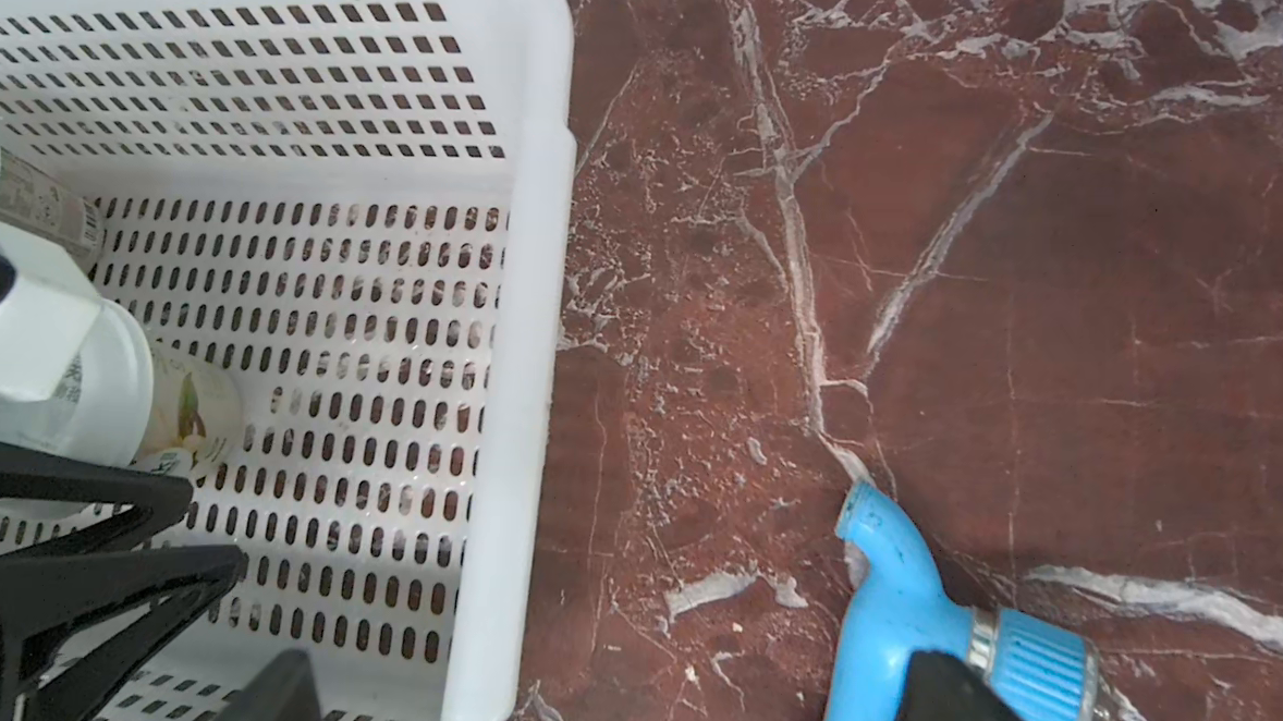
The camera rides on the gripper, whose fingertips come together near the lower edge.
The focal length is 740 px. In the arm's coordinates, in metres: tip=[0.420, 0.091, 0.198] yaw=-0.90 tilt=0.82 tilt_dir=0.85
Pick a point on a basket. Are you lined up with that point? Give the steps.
Basket: pixel (301, 108)
Where the gripper would land if lowered vertically: (709, 604)
Gap right in the image ≈ -0.155 m
Gap up in the image ≈ 0.175 m
Image right, in the arm's axes = (cos(yaw), sin(yaw)) = (cos(-0.90), sin(-0.90)) = (0.622, -0.783)
Image up, in the arm's axes = (-sin(yaw), cos(yaw)) = (0.783, 0.622)
Move = gap right * image right + gap up * image up = -0.155 * (0.622, -0.783) + 0.175 * (0.783, 0.622) = (0.041, 0.230) m
New position = tip + move = (0.420, 0.091) + (0.041, 0.230) = (0.461, 0.321) m
Distance to move = sqrt(0.041^2 + 0.230^2) = 0.234 m
Lined up (within 0.02 m)? 0.234 >= 0.02, so no
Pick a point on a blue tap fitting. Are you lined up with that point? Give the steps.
Blue tap fitting: pixel (1034, 661)
Where the gripper would land if lowered vertically: (709, 604)
Gap right in the image ≈ 0.095 m
Gap up in the image ≈ -0.011 m
Image right, in the arm's axes = (cos(yaw), sin(yaw)) = (cos(-0.90), sin(-0.90)) = (0.622, -0.783)
Image up, in the arm's axes = (-sin(yaw), cos(yaw)) = (0.783, 0.622)
Move = gap right * image right + gap up * image up = 0.095 * (0.622, -0.783) + (-0.011) * (0.783, 0.622) = (0.050, -0.081) m
New position = tip + move = (0.420, 0.091) + (0.050, -0.081) = (0.470, 0.010) m
Distance to move = sqrt(0.050^2 + (-0.081)^2) = 0.095 m
Lined up (within 0.02 m)? 0.095 >= 0.02, so no
